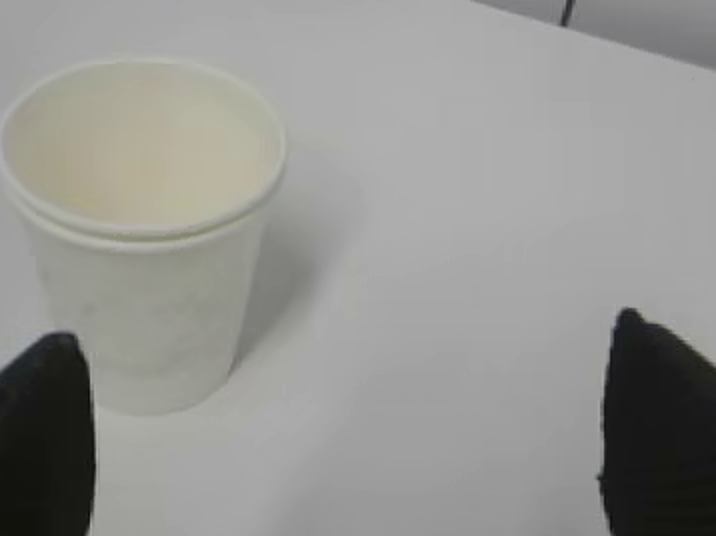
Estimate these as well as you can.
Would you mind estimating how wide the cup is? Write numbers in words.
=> seven centimetres
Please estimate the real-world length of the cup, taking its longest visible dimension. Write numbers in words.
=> ten centimetres
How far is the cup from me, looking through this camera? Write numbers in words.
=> twenty-nine centimetres
